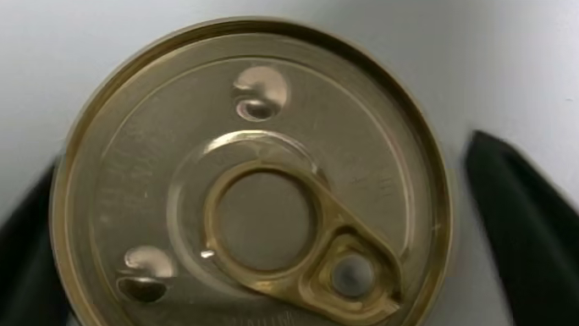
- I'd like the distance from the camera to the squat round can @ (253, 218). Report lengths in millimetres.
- The depth is 95 millimetres.
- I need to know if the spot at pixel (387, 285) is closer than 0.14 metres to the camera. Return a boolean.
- true
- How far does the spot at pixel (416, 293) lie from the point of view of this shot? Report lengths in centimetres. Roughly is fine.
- About 9 centimetres from the camera.
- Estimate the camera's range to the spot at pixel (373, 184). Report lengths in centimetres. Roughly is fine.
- The camera is 10 centimetres from the spot at pixel (373, 184).
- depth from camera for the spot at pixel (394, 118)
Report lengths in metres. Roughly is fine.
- Roughly 0.10 metres.
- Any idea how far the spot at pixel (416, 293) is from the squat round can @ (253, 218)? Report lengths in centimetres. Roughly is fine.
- Roughly 3 centimetres in a straight line.
